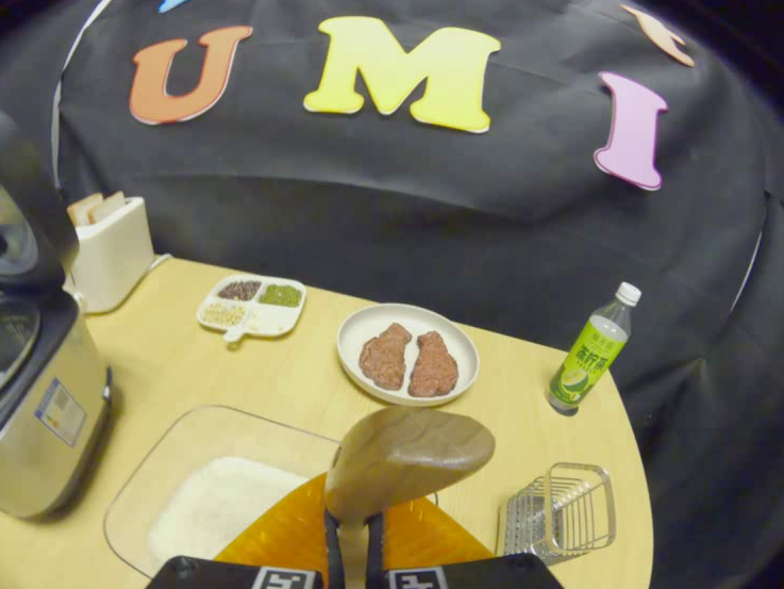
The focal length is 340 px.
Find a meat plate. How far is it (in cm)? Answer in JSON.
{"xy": [371, 320], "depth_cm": 53.4}
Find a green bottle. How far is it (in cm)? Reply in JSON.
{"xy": [603, 338], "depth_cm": 33.8}
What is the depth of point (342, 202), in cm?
62.8
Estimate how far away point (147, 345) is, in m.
0.44
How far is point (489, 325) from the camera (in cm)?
72.2
